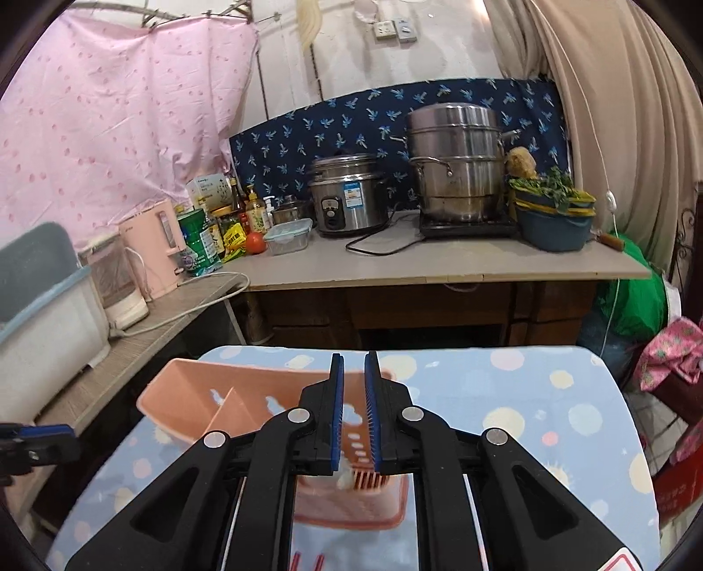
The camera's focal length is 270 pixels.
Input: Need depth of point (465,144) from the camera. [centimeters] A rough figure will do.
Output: About 56 cm.
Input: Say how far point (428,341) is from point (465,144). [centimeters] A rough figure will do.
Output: About 70 cm.
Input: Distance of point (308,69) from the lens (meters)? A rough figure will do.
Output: About 0.90 m.
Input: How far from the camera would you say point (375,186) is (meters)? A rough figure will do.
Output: About 0.80 m.
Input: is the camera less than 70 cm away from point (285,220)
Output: No.
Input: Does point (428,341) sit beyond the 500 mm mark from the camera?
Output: Yes.
